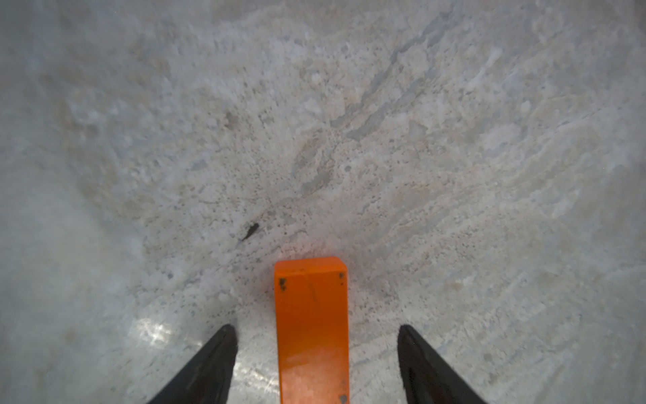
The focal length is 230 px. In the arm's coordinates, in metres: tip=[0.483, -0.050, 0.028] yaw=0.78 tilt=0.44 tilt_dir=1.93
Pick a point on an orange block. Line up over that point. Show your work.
Orange block: at (311, 329)
Spot straight below the gripper: (318, 333)
Gap right in the picture ~ -0.004 m
Gap up in the picture ~ 0.006 m
Picture right, in the arm's axes = (cos(yaw), sin(yaw)) = (cos(0.78), sin(0.78)) = (0.711, 0.703)
Picture up, in the arm's axes = (-sin(yaw), cos(yaw)) = (-0.703, 0.711)
Move = gap right * picture right + gap up * picture up = -0.004 * (0.711, 0.703) + 0.006 * (-0.703, 0.711) = (-0.007, 0.001) m
Goal = tip + move = (0.483, -0.050) + (-0.007, 0.001) = (0.476, -0.049) m
Distance to move = sqrt((-0.007)**2 + 0.001**2) = 0.007 m
Lined up before the move (within 0.02 m)? 0.007 < 0.02, so yes
